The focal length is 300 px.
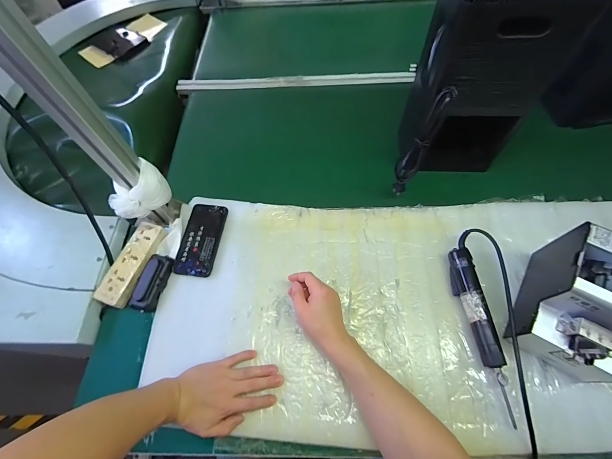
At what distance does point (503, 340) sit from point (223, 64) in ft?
3.610

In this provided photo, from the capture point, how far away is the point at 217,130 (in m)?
0.786

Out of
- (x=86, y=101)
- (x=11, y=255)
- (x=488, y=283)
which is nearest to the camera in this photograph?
(x=86, y=101)

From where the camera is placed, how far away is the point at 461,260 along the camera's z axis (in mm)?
542

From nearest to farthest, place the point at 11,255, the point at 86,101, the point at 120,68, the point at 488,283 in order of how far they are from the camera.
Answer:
the point at 86,101 → the point at 488,283 → the point at 11,255 → the point at 120,68

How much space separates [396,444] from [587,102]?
39.05 inches

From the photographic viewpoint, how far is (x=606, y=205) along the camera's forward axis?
2.002 feet

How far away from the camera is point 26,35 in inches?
12.76

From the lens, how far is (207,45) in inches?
40.54

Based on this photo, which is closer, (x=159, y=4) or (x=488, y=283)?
(x=488, y=283)

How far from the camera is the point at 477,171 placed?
2.250 ft

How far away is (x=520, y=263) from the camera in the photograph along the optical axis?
1.862 feet

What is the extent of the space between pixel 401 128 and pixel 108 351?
74.9 centimetres

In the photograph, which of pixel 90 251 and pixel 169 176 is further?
pixel 169 176

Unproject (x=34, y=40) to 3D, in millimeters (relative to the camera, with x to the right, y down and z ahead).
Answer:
(-299, -208, 332)

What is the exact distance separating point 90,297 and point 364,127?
67.2 cm

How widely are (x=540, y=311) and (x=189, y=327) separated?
1.885ft

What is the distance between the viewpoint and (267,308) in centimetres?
55.3

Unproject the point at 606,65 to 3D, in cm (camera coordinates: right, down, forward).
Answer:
(70.7, -38.7, 71.0)

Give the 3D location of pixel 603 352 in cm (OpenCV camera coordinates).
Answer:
(40.2, 16.7, 40.8)

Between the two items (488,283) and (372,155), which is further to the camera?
(372,155)

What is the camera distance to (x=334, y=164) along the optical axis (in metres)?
0.780

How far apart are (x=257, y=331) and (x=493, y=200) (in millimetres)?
547
